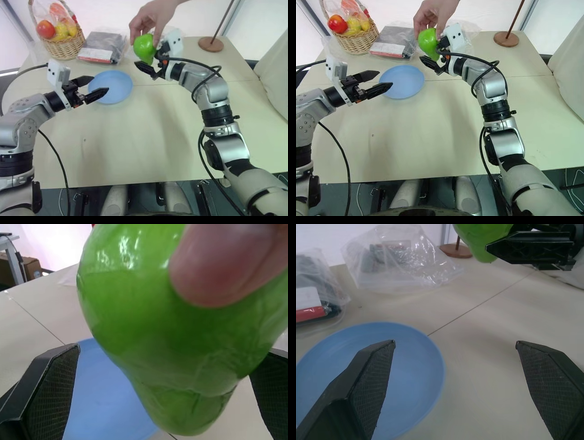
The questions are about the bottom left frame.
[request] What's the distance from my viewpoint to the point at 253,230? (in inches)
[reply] 1.9 inches
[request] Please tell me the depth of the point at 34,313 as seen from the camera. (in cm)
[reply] 51.4 centimetres
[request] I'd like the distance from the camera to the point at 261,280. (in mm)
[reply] 55 millimetres
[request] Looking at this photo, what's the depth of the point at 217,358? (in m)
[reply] 0.064 metres
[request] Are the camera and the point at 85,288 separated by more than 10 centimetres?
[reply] No
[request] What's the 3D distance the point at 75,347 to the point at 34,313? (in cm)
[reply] 47.6 centimetres
